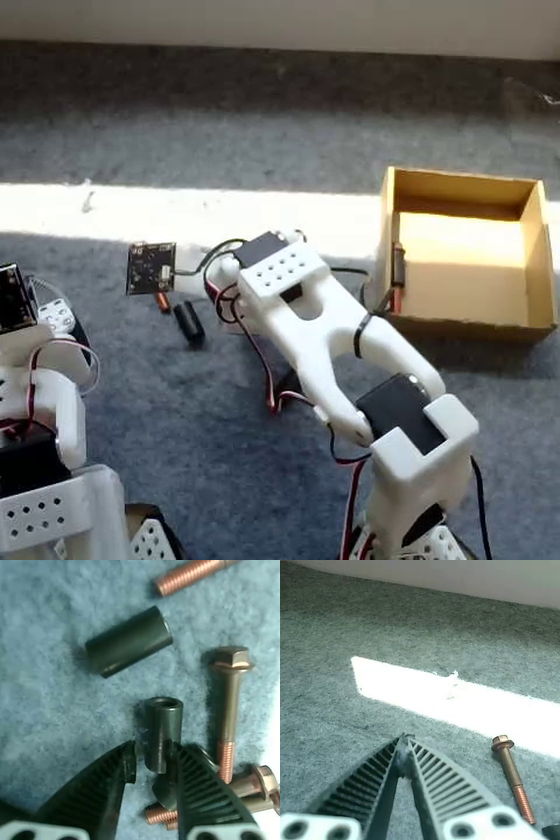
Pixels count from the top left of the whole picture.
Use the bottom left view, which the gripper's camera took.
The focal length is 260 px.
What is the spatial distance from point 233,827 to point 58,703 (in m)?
0.089

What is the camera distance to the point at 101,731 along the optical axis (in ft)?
0.432

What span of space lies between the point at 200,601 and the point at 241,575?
0.022m

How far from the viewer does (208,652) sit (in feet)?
0.412

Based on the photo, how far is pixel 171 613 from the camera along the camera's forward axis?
0.387ft

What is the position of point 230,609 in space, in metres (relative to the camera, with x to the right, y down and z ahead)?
(0.042, -0.042, 0.121)

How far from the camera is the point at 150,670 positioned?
0.410 feet

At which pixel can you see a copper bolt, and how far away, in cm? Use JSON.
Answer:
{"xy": [230, 700], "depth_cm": 12.4}

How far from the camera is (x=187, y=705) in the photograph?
133 mm

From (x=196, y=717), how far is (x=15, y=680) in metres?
0.087

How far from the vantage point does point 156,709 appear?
118mm

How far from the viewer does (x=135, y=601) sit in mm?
115

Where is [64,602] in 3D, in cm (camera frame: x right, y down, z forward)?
(-3.1, -4.1, 11.2)

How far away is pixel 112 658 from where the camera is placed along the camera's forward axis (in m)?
0.107

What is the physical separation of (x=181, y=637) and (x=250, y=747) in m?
0.074

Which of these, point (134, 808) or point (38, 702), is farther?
point (134, 808)

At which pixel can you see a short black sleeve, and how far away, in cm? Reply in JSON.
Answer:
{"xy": [162, 729], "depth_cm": 12.0}

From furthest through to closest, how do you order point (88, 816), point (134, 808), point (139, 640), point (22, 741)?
point (134, 808), point (22, 741), point (139, 640), point (88, 816)

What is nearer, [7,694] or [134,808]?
[7,694]
